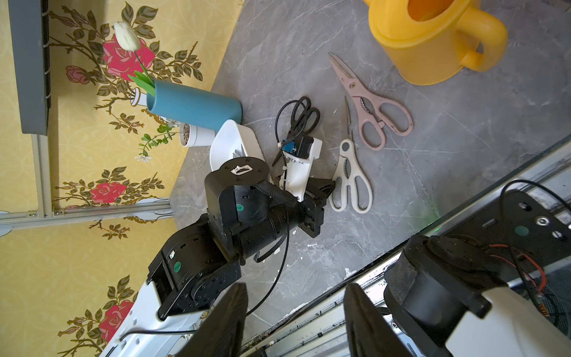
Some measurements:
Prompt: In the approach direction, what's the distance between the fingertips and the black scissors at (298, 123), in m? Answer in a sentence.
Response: The approach depth from the fingertips to the black scissors at (298, 123) is about 0.375 metres.

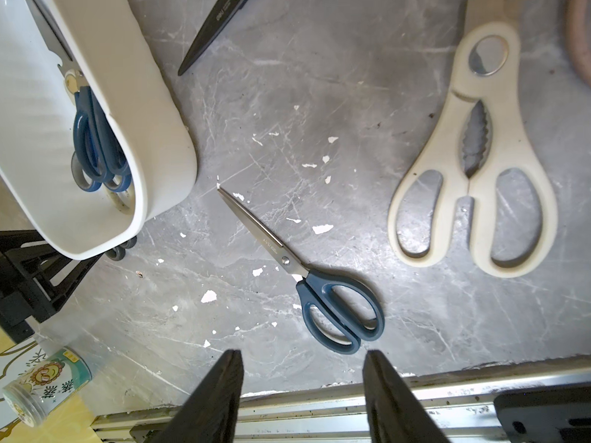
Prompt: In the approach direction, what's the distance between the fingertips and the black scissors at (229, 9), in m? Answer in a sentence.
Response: The approach depth from the fingertips to the black scissors at (229, 9) is about 0.134 metres.

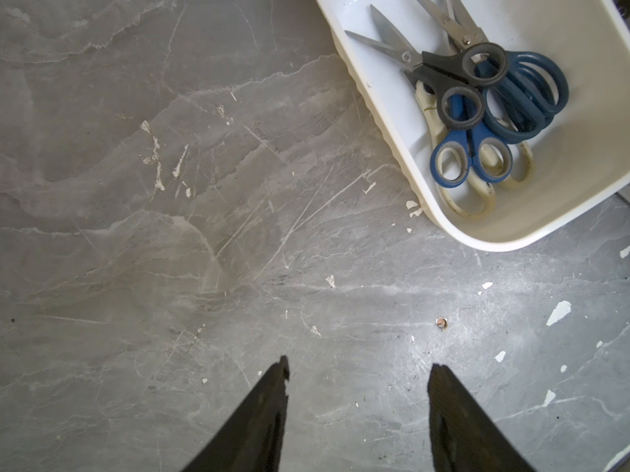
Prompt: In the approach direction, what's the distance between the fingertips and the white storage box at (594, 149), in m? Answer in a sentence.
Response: The approach depth from the fingertips to the white storage box at (594, 149) is about 0.139 metres.

